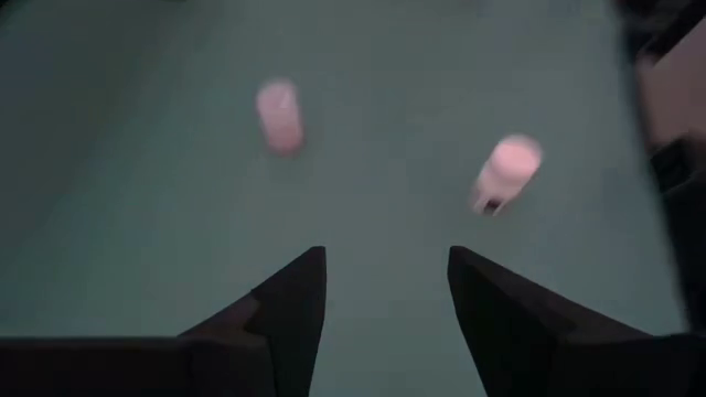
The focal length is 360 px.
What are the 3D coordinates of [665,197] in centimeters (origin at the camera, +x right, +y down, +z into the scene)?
(27.0, -0.3, 30.8)

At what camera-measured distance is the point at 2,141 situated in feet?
1.079

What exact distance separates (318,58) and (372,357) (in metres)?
0.297

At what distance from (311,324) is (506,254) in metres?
0.245

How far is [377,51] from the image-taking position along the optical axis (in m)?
0.387

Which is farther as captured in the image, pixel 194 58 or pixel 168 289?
pixel 194 58

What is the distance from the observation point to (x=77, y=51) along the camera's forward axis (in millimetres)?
380

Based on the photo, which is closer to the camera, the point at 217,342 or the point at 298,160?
the point at 217,342

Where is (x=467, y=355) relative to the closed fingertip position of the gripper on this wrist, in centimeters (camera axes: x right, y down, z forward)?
(7.0, 9.2, 14.7)

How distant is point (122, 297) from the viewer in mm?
270

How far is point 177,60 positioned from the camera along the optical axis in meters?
0.377

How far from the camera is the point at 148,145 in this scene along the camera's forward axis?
0.330 meters

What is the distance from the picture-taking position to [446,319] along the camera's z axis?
10.55 inches

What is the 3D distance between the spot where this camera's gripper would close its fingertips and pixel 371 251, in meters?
0.181

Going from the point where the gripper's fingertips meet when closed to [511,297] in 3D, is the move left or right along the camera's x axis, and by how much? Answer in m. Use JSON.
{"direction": "right", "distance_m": 0.021}

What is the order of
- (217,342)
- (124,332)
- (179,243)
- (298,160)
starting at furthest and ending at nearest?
(298,160) → (179,243) → (124,332) → (217,342)

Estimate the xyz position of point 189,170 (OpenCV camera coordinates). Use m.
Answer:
(-0.150, -0.028, 0.319)

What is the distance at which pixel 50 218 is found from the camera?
0.296 metres

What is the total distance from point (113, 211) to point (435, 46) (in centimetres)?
35.6

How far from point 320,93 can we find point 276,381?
0.330 meters

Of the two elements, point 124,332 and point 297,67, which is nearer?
point 124,332

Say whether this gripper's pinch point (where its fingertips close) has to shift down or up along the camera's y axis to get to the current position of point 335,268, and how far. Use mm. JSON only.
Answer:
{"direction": "down", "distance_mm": 34}

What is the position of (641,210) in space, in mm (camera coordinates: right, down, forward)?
(249, 7, 308)

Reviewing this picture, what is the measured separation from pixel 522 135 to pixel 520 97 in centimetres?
4.7

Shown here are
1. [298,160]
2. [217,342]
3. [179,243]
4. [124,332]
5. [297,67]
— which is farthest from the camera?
[297,67]

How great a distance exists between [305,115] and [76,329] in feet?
0.827

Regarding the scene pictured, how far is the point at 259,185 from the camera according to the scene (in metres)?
0.314
